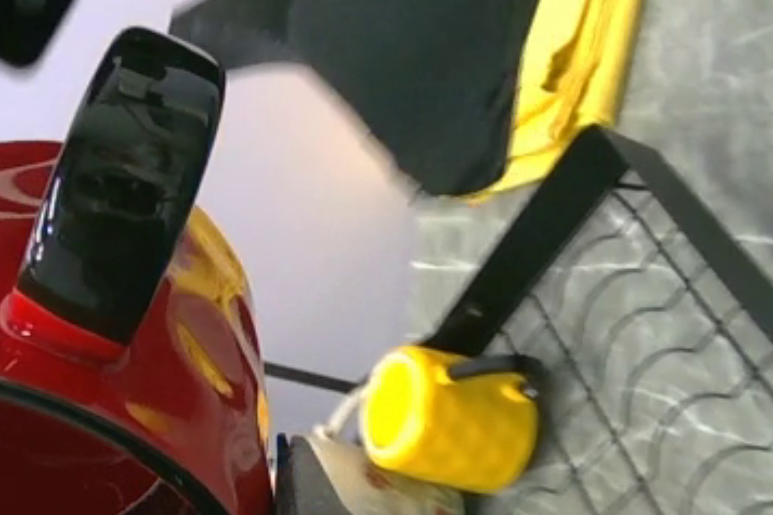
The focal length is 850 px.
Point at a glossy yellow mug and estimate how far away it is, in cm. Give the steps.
Position in the image: (451, 420)
Endpoints: (363, 412), (537, 427)
Apparent span = √((537 − 363)² + (427 − 412)²) = 175 px
Actual span ≈ 11.5 cm
Distance = focal length × actual span / apparent span = 850 × 11.5 / 175 = 55.9 cm
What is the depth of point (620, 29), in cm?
58.4
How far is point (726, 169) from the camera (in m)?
0.490
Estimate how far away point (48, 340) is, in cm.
9.5
